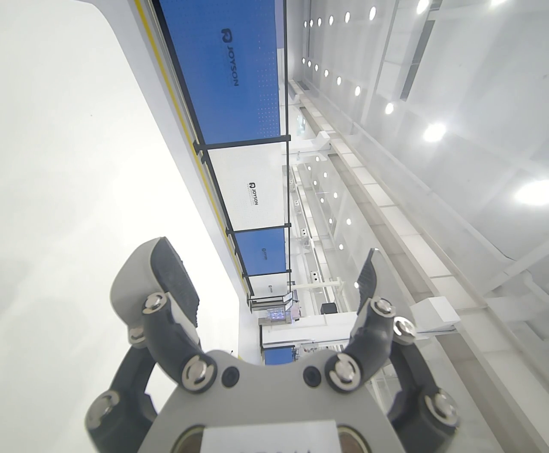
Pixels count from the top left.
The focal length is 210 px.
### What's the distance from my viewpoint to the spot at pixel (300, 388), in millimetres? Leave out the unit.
55

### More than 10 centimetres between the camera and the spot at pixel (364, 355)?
nope

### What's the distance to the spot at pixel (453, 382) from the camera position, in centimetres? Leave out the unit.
285.9

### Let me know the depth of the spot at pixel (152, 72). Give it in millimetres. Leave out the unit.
1420

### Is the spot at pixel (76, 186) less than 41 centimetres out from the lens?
yep

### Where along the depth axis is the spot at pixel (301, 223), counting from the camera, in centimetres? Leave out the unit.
588.5

